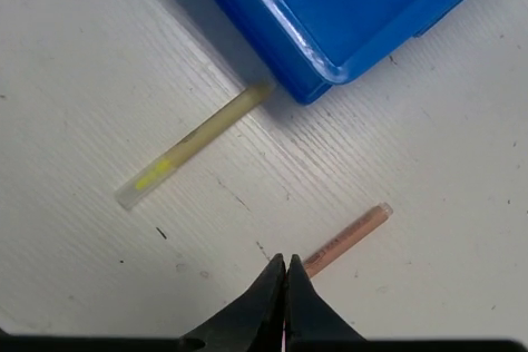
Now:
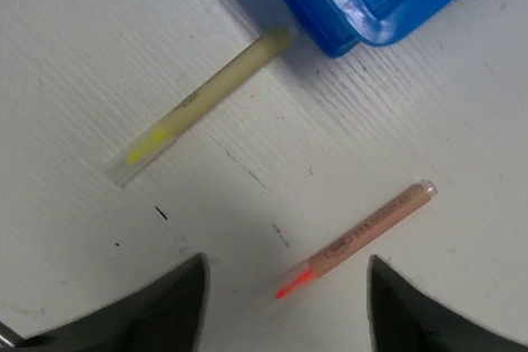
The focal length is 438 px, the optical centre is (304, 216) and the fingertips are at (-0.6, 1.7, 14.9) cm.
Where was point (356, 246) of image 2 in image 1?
[329, 259]
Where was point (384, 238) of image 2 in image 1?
[352, 253]
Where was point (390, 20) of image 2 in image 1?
[344, 67]
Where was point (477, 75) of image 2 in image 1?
[417, 119]
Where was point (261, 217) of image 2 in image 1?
[246, 236]
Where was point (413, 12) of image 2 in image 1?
[362, 61]
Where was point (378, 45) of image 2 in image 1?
[336, 84]
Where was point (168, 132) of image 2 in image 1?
[170, 163]
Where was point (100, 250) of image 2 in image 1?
[106, 266]
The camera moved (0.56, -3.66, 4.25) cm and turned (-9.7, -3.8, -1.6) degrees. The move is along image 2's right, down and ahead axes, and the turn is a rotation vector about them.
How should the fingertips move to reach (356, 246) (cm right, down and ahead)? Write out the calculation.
Match in image 1: (329, 259)
Lens distortion: small
Without the rotation = (329, 259) rotated by (9.7, 3.8, 1.6) degrees = (358, 186)
Disparity in y = 186 − 246 = -60 px
Pixels from centre = 186 − 216 = -30 px
Depth = (focal length × move down − pixels from centre × move ahead) / disparity = (438 × (-3.66) − (-30) × 4.25) / (-60) = (-1603.08 − (-127.5)) / (-60) = -1475.58 / (-60) = 24.6 cm
Right of the camera = (x − centre x) × depth / focal length = (356 − 304) × 24.6 / 438 = 2.9 cm
Down from the camera = (y − centre y) × depth / focal length = (246 − 216) × 24.6 / 438 = 1.7 cm
From the fingertips = (right, down, depth) − fingertips = (2.9, 1.7, 24.6) − (-0.6, 1.7, 14.9) = (3.5, 0.0, 9.7) cm
Between the fingers? no
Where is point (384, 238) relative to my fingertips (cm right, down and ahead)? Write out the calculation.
Match in image 1: (352, 253)
Lens distortion: small
Without the rotation = (352, 253) rotated by (9.7, 3.8, 1.6) degrees = (382, 180)
Disparity in y = 180 − 238 = -58 px
Pixels from centre = 180 − 216 = -36 px
Depth = (focal length × move down − pixels from centre × move ahead) / disparity = (438 × (-3.66) − (-36) × 4.25) / (-58) = (-1603.08 − (-153)) / (-58) = -1450.08 / (-58) = 25.0 cm
Right of the camera = (x − centre x) × depth / focal length = (384 − 304) × 25.0 / 438 = 4.6 cm
Down from the camera = (y − centre y) × depth / focal length = (238 − 216) × 25.0 / 438 = 1.3 cm
From the fingertips = (right, down, depth) − fingertips = (4.6, 1.3, 25.0) − (-0.6, 1.7, 14.9) = (5.2, -0.4, 10.1) cm
Between the fingers? no
